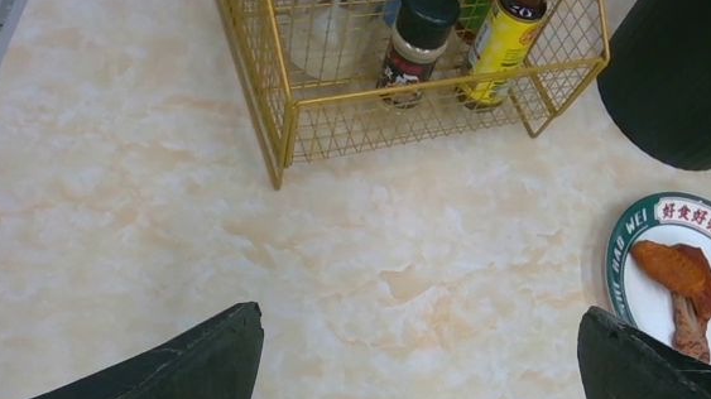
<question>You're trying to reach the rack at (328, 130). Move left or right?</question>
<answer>left</answer>
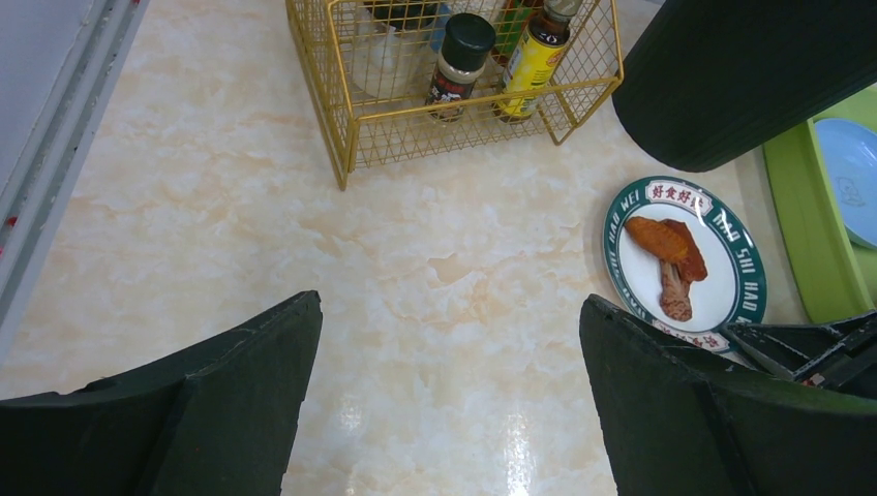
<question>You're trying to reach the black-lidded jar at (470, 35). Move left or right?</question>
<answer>right</answer>
